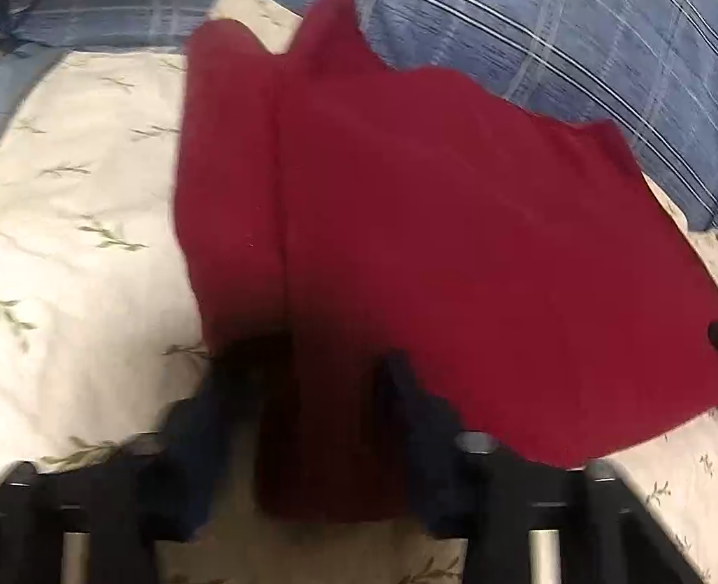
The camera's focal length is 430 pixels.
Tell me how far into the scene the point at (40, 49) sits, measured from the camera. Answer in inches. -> About 8.3 in.
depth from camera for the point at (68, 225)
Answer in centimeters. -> It's roughly 12.6 cm from the lens.
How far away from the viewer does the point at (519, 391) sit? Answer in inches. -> About 5.7 in from the camera.
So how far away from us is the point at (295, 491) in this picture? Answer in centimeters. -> Maybe 10.8 cm.
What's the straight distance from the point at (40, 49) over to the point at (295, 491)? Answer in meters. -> Approximately 0.329 m.
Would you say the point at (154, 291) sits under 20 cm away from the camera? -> yes
